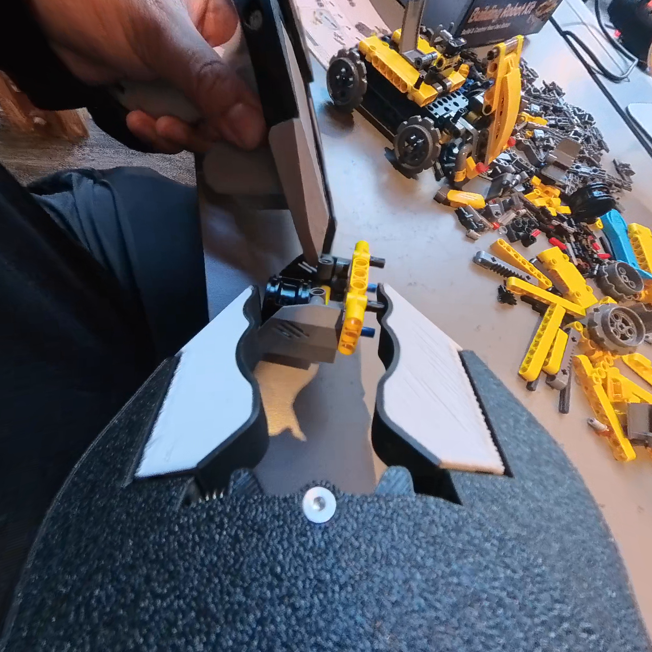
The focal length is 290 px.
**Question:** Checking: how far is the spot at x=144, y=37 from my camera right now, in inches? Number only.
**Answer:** 4.7

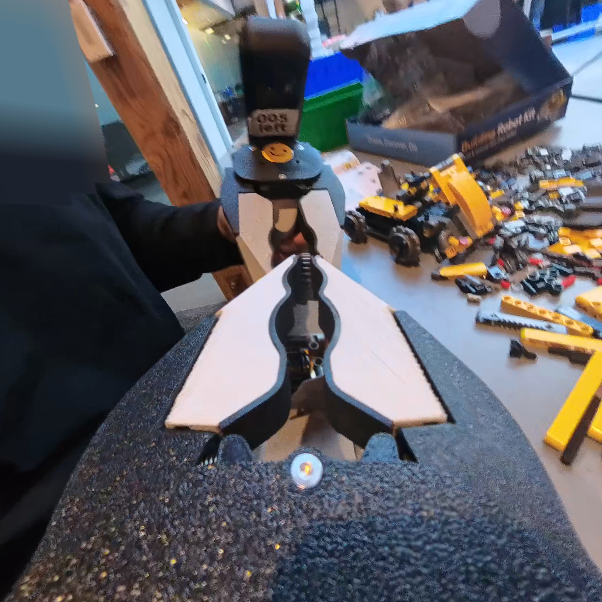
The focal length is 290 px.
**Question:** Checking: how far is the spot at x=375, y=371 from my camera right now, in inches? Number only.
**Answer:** 3.0

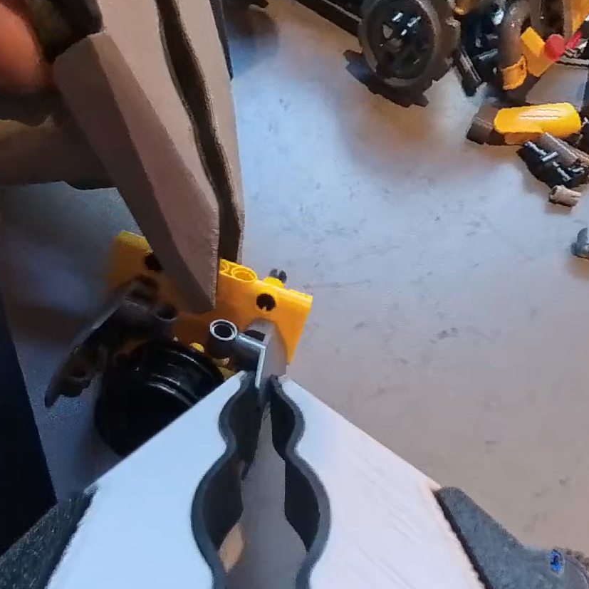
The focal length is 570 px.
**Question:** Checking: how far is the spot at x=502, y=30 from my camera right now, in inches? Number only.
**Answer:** 9.6

